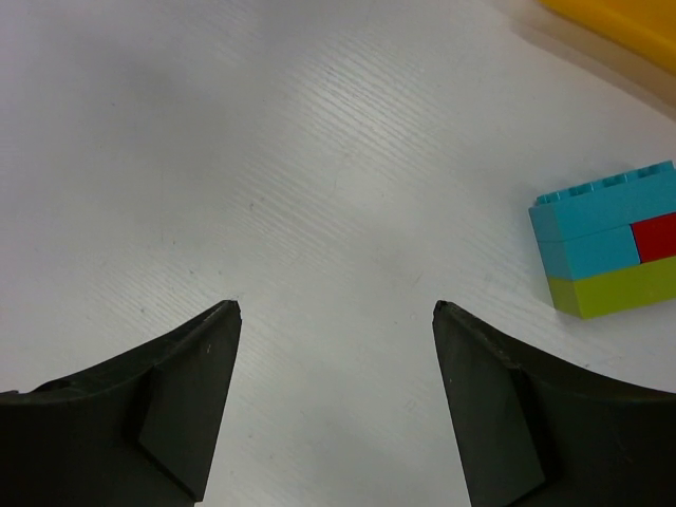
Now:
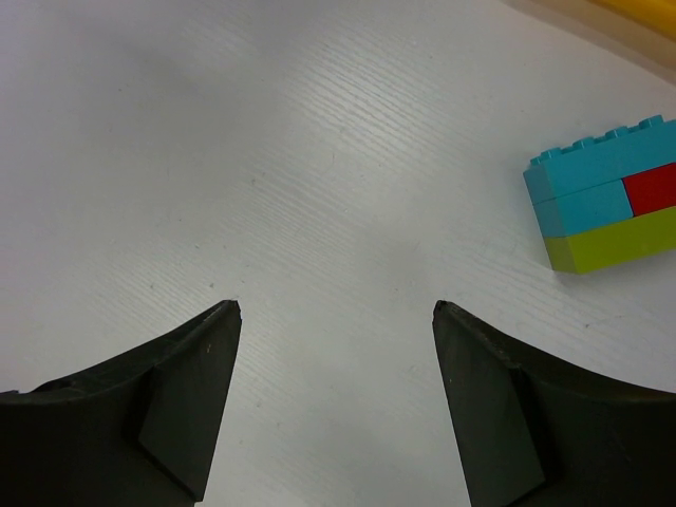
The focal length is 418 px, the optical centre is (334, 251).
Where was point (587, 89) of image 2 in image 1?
[596, 126]
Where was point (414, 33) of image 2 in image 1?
[422, 60]
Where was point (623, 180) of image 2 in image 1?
[632, 225]
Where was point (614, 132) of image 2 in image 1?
[624, 176]
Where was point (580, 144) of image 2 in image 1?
[589, 186]
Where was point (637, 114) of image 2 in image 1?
[647, 157]
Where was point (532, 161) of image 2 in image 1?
[539, 198]
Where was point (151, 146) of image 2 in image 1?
[145, 164]
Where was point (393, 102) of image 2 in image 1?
[398, 131]
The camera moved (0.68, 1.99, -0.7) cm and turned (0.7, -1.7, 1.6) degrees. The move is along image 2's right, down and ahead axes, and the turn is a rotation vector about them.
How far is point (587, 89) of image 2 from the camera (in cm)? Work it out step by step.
In image 1: (596, 126)
Lens distortion: small
With the camera's turn undone = (596, 126) rotated by (-0.7, 1.7, -1.6) degrees = (609, 122)
Disparity in y = 122 - 89 = 33 px
Pixels from centre = 122 - 251 = -129 px
Depth = (focal length × move down - pixels from centre × move ahead) / disparity = (418 × 1.99 - (-129) × (-0.7)) / 33 = (831.82 - 90.3) / 33 = 741.52 / 33 = 22.5 cm
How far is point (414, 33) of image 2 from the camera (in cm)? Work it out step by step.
In image 1: (422, 60)
Lens distortion: small
With the camera's turn undone = (422, 60) rotated by (-0.7, 1.7, -1.6) degrees = (429, 62)
Disparity in y = 62 - 33 = 29 px
Pixels from centre = 62 - 251 = -189 px
Depth = (focal length × move down - pixels from centre × move ahead) / disparity = (418 × 1.99 - (-189) × (-0.7)) / 29 = (831.82 - 132.3) / 29 = 699.52 / 29 = 24.1 cm
